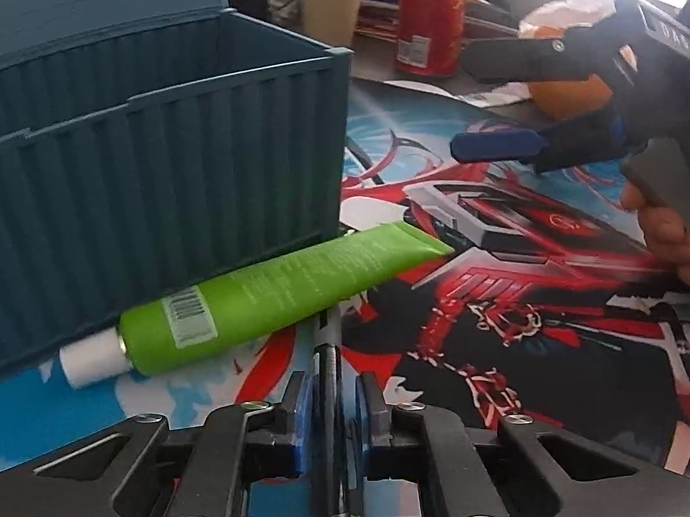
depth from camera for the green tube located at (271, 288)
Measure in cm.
19.0

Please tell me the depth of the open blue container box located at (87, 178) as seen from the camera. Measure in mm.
150

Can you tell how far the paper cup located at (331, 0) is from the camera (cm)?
48.5

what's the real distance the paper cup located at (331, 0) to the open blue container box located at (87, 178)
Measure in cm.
43.1

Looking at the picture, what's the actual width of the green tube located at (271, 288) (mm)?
28

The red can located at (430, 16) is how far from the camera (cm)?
42.2

